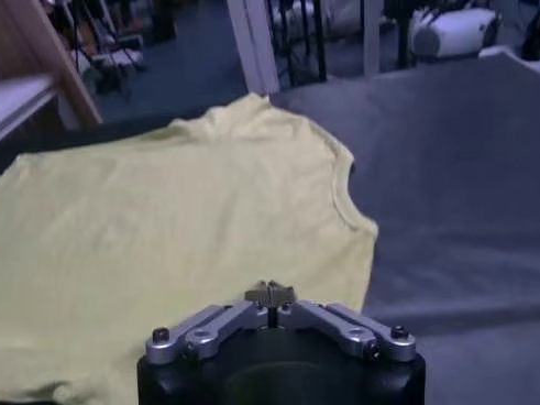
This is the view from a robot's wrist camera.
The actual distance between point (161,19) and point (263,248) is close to 5.236 m.
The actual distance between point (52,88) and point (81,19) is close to 3.680 m.
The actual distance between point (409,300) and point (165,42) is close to 5.105 m.
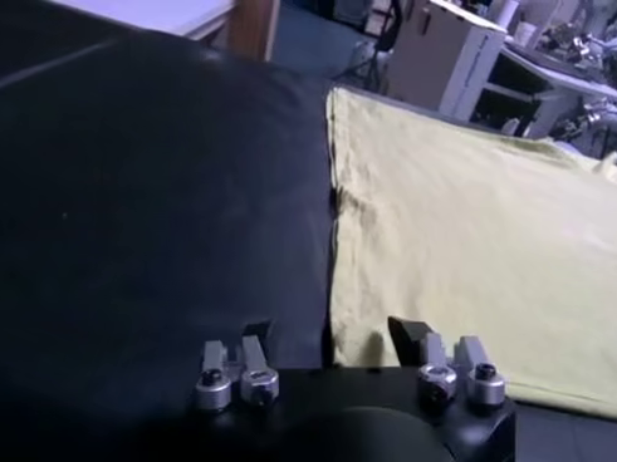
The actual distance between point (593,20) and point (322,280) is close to 3.096 m.
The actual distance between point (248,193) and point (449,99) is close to 1.086 m.
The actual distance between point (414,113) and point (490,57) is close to 0.757 m.
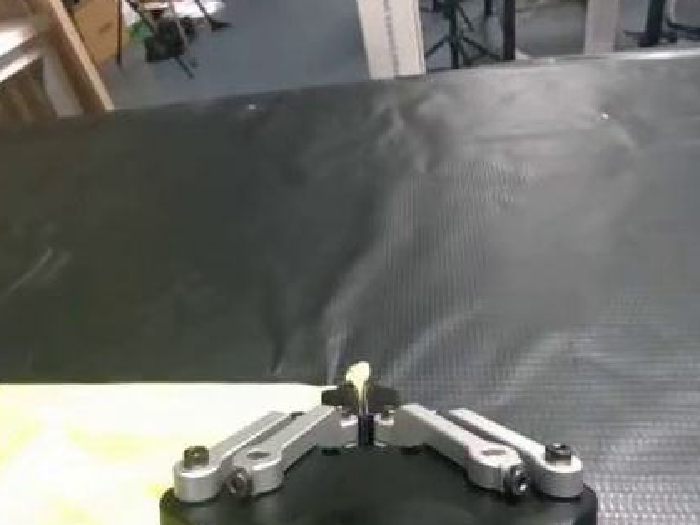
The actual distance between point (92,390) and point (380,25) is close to 0.971 m.
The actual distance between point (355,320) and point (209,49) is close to 3.627 m.
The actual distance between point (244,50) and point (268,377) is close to 3.409 m.
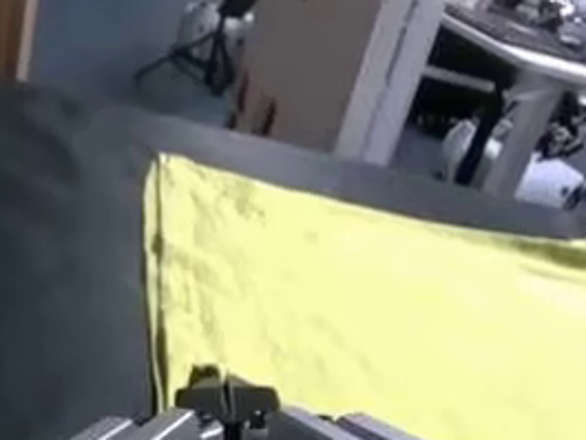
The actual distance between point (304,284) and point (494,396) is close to 0.111 m.
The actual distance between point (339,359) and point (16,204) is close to 0.191 m.
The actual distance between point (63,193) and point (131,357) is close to 0.144 m.
